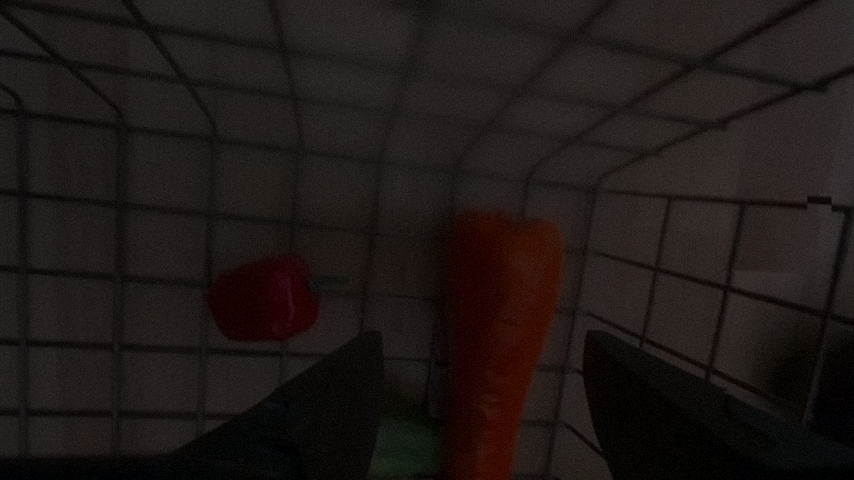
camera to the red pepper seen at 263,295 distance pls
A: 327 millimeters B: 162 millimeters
B
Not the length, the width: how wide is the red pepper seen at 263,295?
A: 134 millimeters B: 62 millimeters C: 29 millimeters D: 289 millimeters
C
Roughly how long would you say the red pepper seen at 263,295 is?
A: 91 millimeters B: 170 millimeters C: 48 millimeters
C
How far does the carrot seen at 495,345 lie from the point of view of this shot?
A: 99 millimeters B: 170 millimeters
B
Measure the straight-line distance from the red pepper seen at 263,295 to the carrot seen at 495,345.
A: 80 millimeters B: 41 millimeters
A
